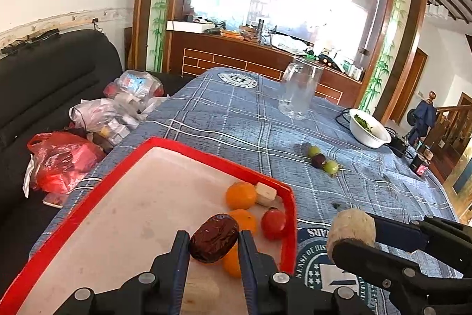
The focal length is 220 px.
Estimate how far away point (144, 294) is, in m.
0.068
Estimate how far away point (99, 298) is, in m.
0.066
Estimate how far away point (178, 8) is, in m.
1.013
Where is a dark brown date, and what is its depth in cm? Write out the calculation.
Position in the image: (215, 238)
Edges: (194, 258), (234, 219)
Apparent span = √((234 - 194)² + (258 - 219)²) = 56 px
True span ≈ 3.0 cm
Distance = focal length × true span / apparent span = 220 × 3.0 / 56 = 11.8 cm
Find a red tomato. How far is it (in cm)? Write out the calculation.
Position in the image: (273, 220)
Edges: (269, 239), (277, 208)
Apparent span = √((277 - 269)² + (239 - 208)²) = 32 px
True span ≈ 3.4 cm
Distance = focal length × true span / apparent span = 220 × 3.4 / 32 = 23.4 cm
